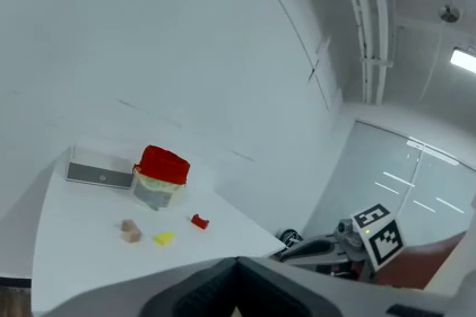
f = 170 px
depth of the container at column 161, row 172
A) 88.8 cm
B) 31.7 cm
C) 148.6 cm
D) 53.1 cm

D

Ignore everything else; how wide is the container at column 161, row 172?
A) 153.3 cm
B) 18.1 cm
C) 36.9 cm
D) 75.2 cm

B

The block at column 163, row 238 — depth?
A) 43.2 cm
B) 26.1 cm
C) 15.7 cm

A

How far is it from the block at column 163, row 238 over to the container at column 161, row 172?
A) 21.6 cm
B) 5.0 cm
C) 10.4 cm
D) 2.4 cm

A

